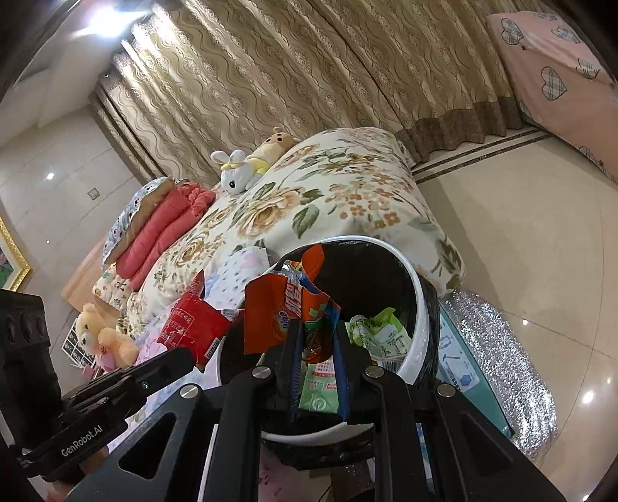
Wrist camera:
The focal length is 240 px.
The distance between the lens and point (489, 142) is 104.3 centimeters.
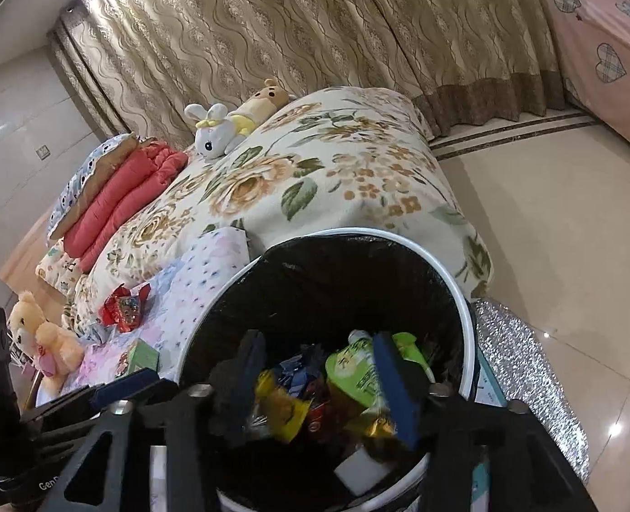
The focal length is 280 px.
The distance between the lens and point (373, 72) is 113.6 centimeters.
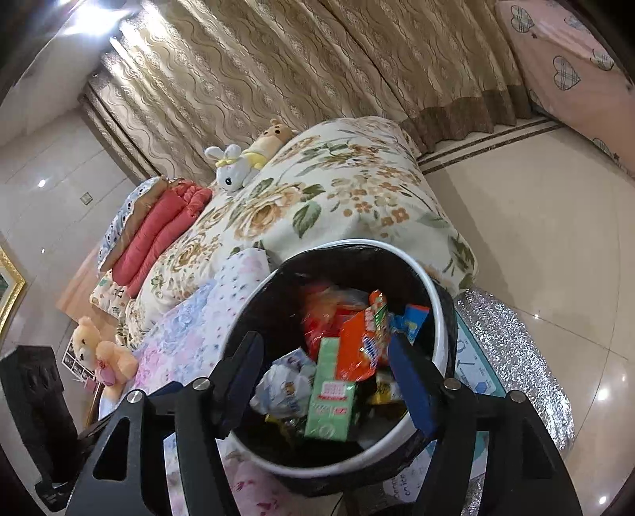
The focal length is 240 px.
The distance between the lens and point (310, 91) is 112.1 centimeters.
